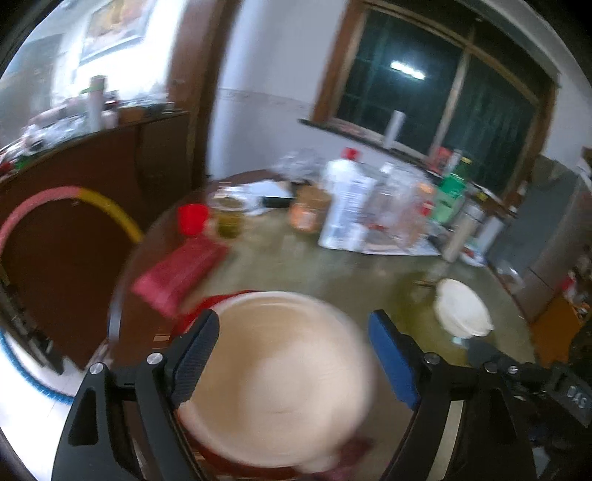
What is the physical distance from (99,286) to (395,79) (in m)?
2.26

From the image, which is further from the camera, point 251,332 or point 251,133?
point 251,133

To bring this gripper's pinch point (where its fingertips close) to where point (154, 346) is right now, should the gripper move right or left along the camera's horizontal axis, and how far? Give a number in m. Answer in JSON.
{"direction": "left", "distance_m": 0.187}

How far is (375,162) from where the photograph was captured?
149.5 centimetres

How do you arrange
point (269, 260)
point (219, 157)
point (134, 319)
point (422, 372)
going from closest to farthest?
point (422, 372)
point (134, 319)
point (269, 260)
point (219, 157)

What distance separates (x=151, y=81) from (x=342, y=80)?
4.245ft

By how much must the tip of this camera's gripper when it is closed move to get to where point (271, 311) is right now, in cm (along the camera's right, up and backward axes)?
(-2.0, -2.1, -7.2)

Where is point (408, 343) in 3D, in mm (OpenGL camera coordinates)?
(48, -39, -81)

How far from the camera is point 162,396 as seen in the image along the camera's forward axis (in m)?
0.05

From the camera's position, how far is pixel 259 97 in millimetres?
1433

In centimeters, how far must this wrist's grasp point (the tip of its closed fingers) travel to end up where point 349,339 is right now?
8.7

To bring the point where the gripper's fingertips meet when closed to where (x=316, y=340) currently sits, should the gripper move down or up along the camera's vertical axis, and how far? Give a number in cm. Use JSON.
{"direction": "down", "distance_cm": 4.9}

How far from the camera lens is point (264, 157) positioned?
168.9 centimetres

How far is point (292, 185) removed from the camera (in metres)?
0.70

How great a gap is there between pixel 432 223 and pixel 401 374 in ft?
2.65

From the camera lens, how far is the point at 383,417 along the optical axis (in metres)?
0.23

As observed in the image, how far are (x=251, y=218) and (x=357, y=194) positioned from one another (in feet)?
0.81

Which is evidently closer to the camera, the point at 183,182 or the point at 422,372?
the point at 422,372

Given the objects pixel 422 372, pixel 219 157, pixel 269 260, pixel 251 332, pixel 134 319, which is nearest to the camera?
pixel 422 372

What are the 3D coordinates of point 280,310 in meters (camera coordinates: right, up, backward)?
(-0.012, -0.054, -0.203)

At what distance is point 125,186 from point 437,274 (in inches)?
52.20

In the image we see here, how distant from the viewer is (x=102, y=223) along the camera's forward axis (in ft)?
2.33

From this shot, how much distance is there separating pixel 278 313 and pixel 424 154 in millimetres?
1822

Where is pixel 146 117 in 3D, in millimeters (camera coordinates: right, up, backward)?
(-757, 685, -840)

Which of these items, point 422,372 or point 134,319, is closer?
point 422,372

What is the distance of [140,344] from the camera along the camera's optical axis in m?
0.24

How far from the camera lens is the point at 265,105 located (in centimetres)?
145.7
